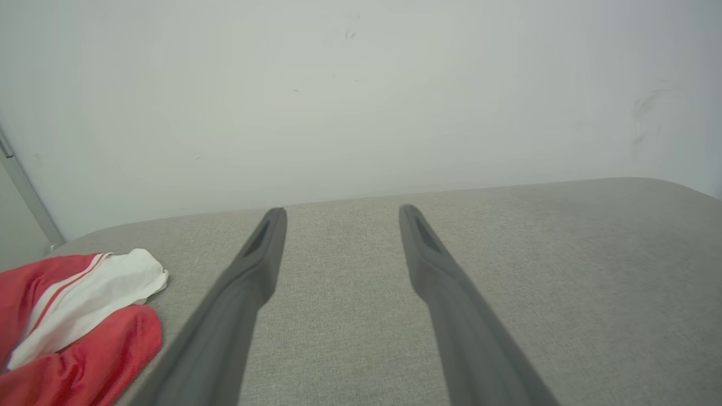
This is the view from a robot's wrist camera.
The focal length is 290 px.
Depth estimate for the garment @ <68, 319>, please. Use m. No need to be exact. Leave out the unit. -> 0.22
Judging from the image, how far is the garment @ <68, 319> from pixel <594, 279>? Use m. No need to be exact. Leave out the unit. -> 0.48
closest to cam between pixel <540, 47> and pixel <594, 279>? -> pixel <594, 279>
